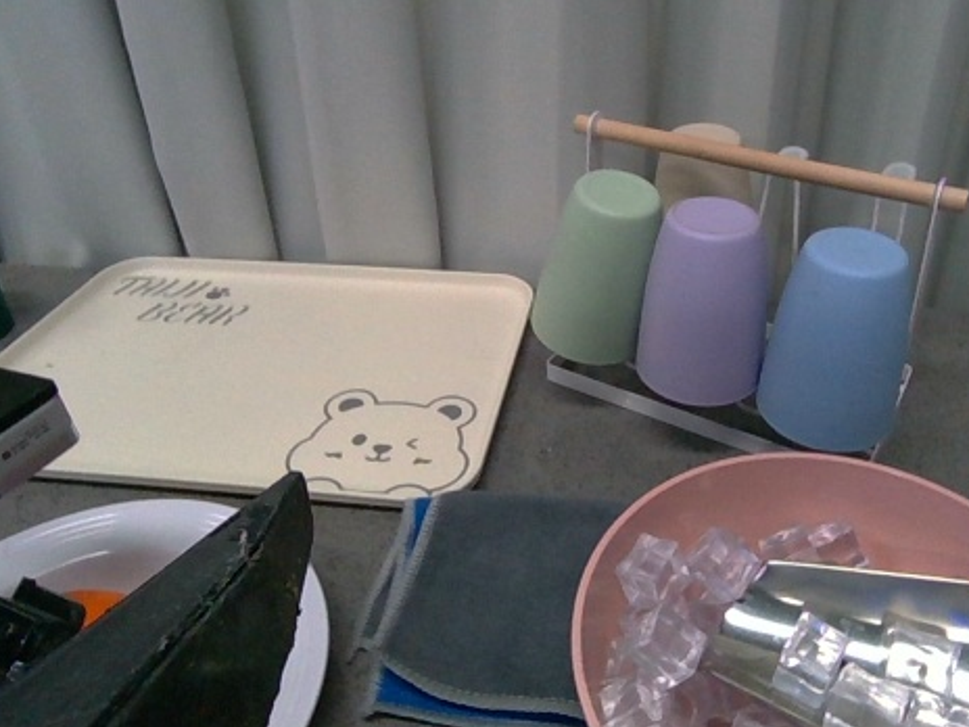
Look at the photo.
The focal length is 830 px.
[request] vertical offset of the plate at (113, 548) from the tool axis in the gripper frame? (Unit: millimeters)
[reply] Down 259 millimeters.
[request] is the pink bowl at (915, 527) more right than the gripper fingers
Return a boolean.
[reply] True
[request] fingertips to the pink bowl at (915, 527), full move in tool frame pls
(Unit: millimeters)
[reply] Right 148 millimeters, down 201 millimeters, forward 197 millimeters.
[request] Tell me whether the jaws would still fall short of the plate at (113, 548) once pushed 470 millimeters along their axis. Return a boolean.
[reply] False
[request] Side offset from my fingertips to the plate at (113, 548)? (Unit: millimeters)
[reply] Left 249 millimeters.
